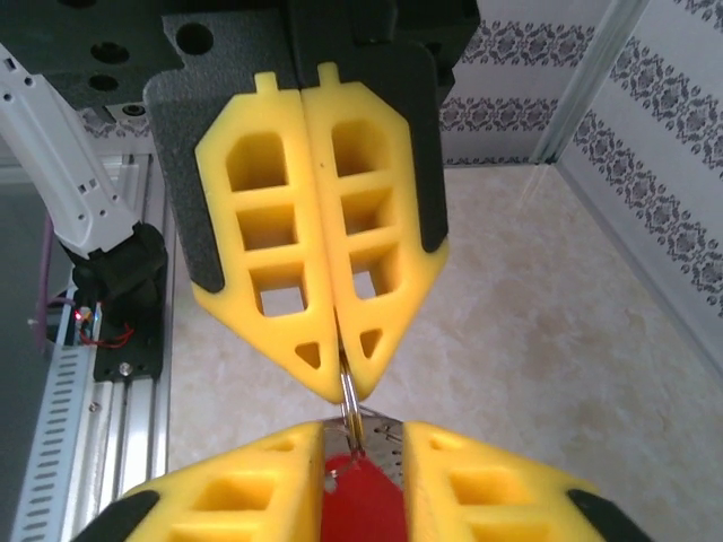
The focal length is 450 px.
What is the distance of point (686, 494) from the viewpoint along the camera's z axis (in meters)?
0.503

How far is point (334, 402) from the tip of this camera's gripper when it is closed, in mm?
11

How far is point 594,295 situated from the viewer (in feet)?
2.220

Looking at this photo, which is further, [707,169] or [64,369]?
[707,169]

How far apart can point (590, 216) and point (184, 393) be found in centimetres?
72.1

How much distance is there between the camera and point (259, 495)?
7.2 centimetres

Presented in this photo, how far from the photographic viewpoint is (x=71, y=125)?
36.6cm

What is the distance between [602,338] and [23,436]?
716mm

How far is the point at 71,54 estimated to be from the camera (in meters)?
0.085

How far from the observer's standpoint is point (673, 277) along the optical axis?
69.9cm

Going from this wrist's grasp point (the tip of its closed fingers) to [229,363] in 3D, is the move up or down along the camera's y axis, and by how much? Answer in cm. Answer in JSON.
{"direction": "down", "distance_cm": 6.9}

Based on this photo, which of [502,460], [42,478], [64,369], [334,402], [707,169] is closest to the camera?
[502,460]

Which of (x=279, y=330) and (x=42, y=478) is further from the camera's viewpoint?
(x=42, y=478)

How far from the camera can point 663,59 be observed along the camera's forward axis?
68.0 cm

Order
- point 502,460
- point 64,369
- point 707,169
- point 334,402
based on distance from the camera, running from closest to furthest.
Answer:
point 502,460, point 334,402, point 64,369, point 707,169

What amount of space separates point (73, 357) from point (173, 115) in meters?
0.542

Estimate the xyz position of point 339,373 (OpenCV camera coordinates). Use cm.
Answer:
(-0.5, 2.0, 9.1)

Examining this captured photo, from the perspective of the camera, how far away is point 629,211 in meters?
0.767

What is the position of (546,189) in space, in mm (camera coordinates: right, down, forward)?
(346, -163, 830)

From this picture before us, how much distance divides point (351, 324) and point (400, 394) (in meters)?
0.467

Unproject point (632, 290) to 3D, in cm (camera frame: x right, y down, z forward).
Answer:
(42.5, 2.4, 69.4)

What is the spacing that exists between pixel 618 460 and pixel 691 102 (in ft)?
1.719

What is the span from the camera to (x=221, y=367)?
526 millimetres

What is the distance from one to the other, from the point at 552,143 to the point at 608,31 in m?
0.221

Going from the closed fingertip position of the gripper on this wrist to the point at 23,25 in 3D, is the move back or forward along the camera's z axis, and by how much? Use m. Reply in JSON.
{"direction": "back", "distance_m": 0.017}

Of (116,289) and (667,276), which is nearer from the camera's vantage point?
(116,289)

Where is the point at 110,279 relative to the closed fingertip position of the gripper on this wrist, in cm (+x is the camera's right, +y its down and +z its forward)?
(-25.1, -3.2, 34.6)
